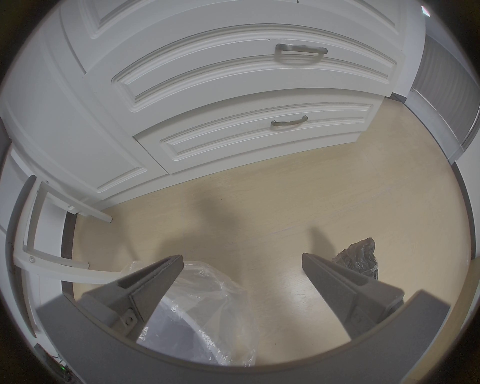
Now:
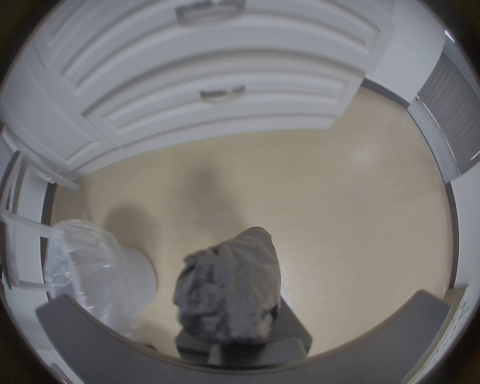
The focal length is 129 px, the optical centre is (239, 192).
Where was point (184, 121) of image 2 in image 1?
[248, 146]
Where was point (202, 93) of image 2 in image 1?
[272, 122]
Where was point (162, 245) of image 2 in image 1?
[240, 269]
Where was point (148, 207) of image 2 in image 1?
[217, 234]
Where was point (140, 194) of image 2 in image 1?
[203, 221]
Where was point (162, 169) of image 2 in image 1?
[223, 194]
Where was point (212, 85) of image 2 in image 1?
[282, 115]
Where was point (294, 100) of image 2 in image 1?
[336, 124]
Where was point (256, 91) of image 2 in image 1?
[313, 119]
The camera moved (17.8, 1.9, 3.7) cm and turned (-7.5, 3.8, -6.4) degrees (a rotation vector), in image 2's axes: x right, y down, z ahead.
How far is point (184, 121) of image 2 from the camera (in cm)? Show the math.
Match in image 1: (248, 146)
Lens distortion: too large to triangulate
Depth by eye ~ 32.5 cm
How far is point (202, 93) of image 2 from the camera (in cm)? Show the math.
Match in image 1: (272, 122)
Lens distortion: too large to triangulate
Depth by eye ~ 25.6 cm
